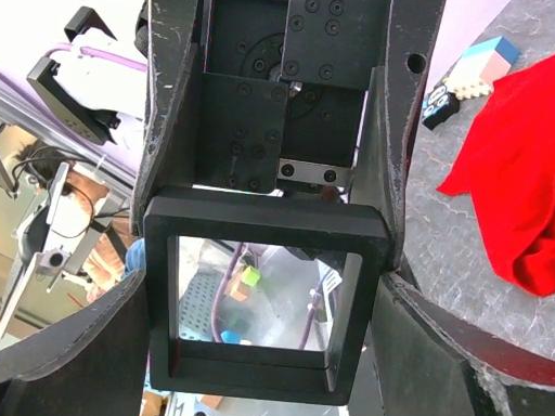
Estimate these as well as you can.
Prompt: What's the camera depth reading for the spot at pixel (467,269), in centimeters?
Response: 43.0

Prompt: Work out how far the spot at pixel (499,213) is from the camera's viewpoint. I need it in centimeters.
Response: 41.8

Prompt: How far away does the spot at pixel (97,230) sit from the point where this was shot, in centimeters?
Response: 87.8

Prompt: Depth check: which is nearer the camera, the spot at pixel (51,355) or the spot at pixel (287,87)?
Response: spot at pixel (51,355)

Prompt: What depth does the camera see the spot at pixel (404,154) at, in centimeters?
Response: 15.7

Prompt: What is the true 3D distance from the spot at pixel (51,355) to the spot at pixel (287,87), in centimeters?
Response: 15.2

Prompt: Quick one: depth of the spot at pixel (189,342), in centimeters?
Response: 15.7

Prompt: Now find how far the spot at pixel (97,230) is from the spot at pixel (467,269). I need it in centimeters.
Response: 68.4

